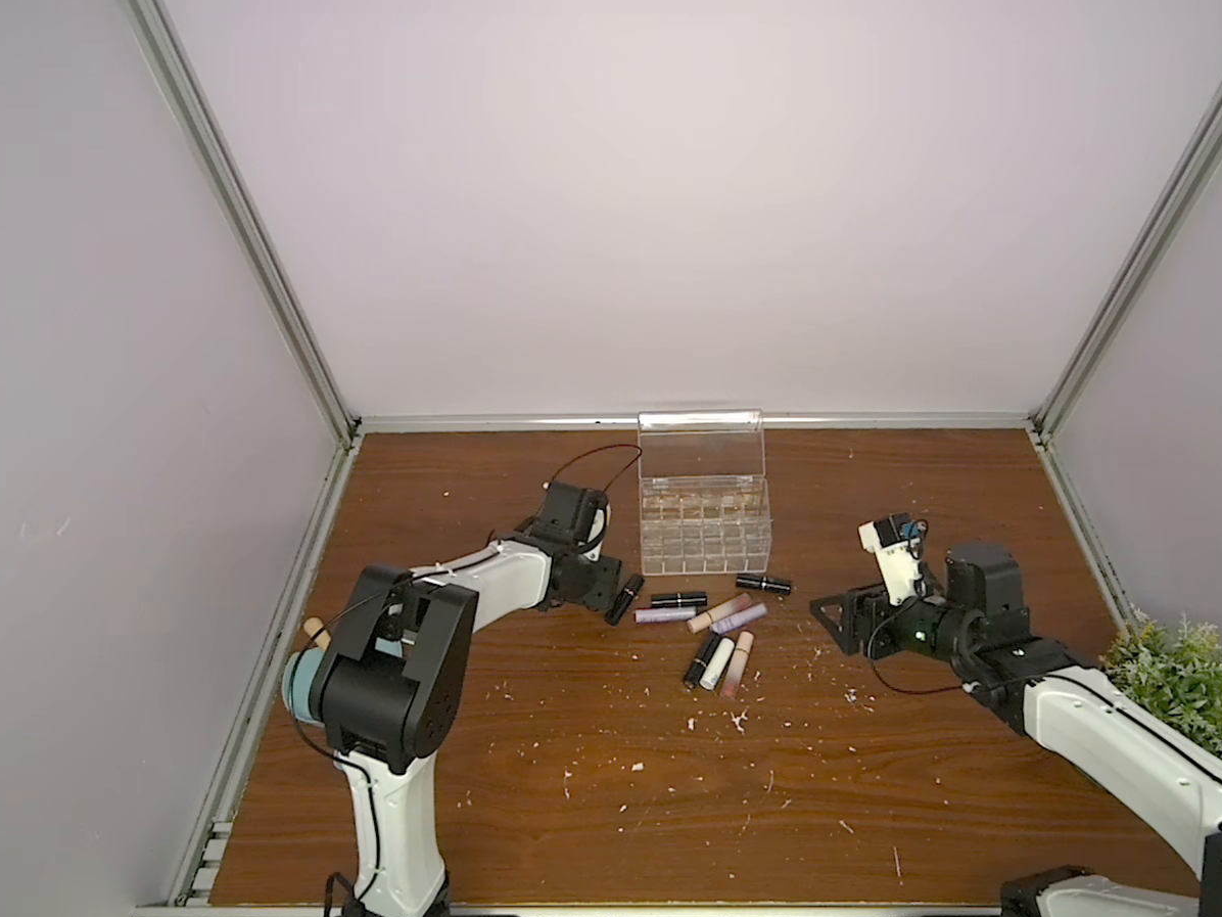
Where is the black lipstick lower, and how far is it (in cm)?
(709, 640), 96.7 cm
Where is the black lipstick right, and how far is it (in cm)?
(745, 579), 103.0 cm
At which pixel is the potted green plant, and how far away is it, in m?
(1200, 679), 0.747 m
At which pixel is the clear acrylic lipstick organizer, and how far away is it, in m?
(704, 492), 1.083 m
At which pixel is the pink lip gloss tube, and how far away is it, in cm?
(740, 660), 95.1 cm
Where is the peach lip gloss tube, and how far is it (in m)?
(700, 622), 0.984 m
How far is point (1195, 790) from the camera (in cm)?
46.9
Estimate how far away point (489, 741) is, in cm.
89.3
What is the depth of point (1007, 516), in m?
1.14
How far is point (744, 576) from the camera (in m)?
1.04
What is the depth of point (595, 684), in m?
0.94
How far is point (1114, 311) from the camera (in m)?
1.07
